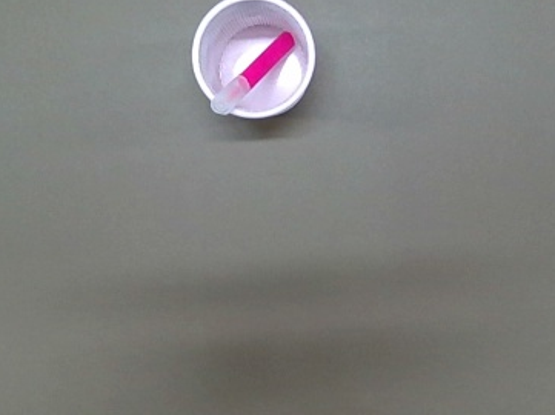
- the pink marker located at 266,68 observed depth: 460 mm
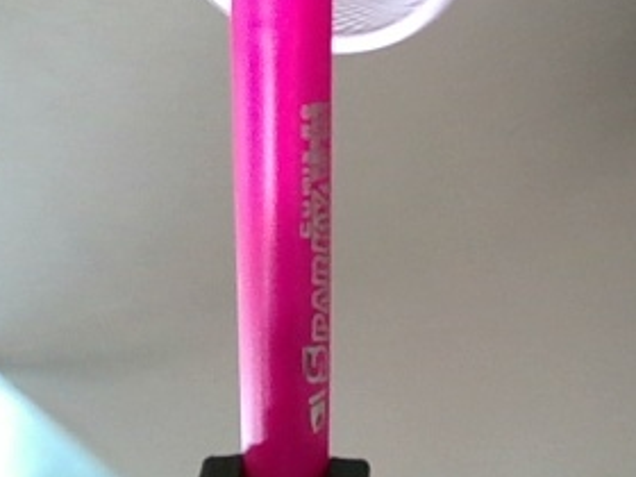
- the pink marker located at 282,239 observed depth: 130 mm
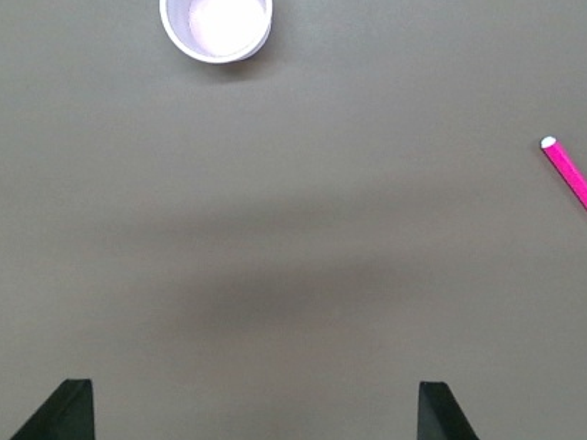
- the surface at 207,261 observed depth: 579 mm
